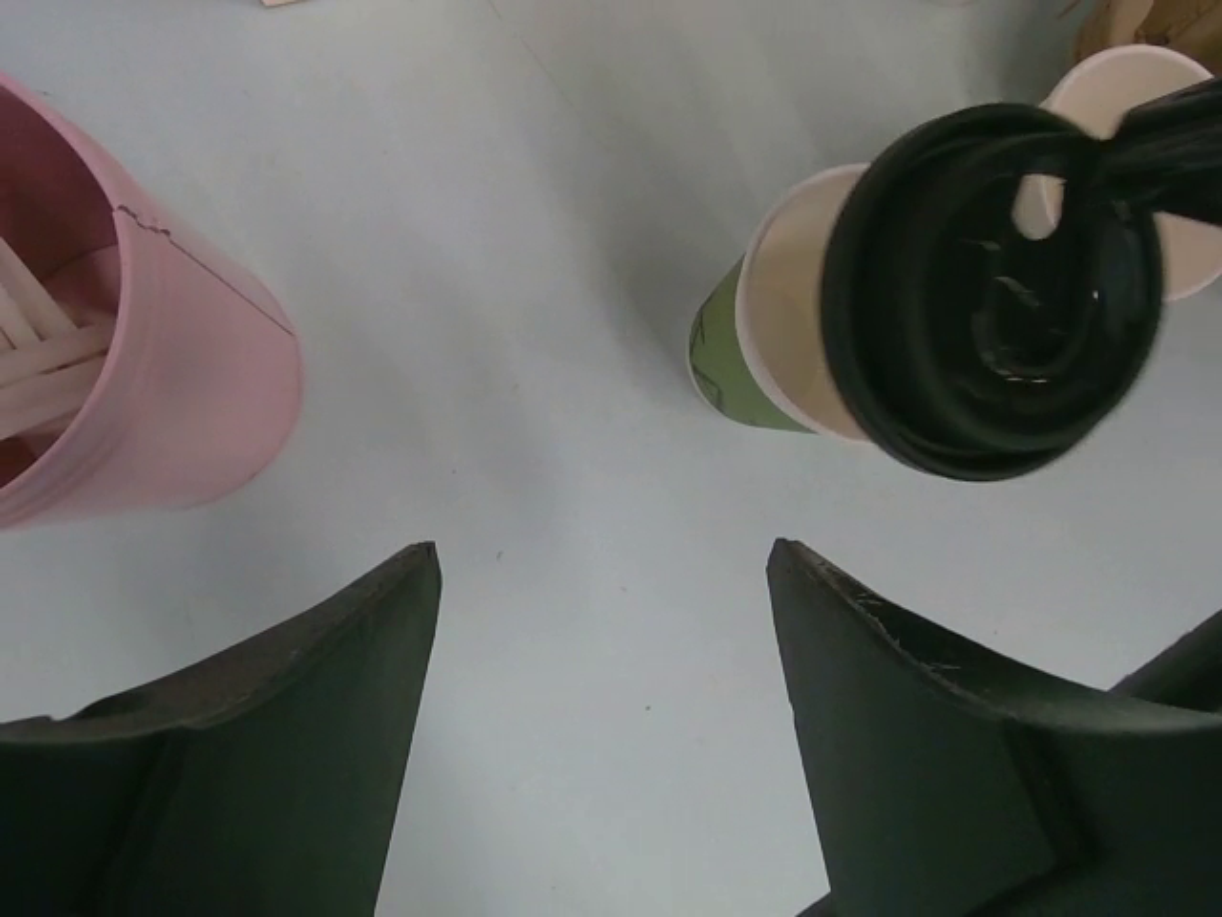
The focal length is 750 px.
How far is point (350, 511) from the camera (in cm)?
30.7
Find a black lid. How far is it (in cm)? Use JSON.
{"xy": [982, 342], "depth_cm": 17.0}
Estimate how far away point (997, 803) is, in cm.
6.5
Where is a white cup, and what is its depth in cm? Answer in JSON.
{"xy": [1114, 81], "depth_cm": 26.2}
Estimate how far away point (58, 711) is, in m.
0.287
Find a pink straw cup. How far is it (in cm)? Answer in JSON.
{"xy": [193, 405], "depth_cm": 20.1}
